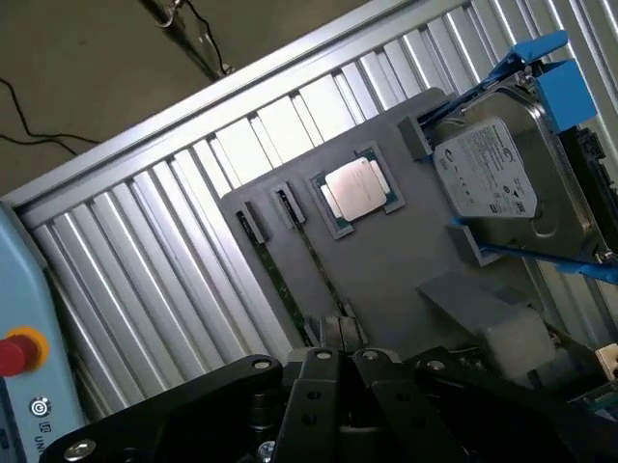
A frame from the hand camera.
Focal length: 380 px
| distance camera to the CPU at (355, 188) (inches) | 11.9 |
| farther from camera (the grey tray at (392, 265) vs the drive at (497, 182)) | grey tray |
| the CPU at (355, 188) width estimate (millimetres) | 48 |
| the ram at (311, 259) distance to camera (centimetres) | 32.1 |
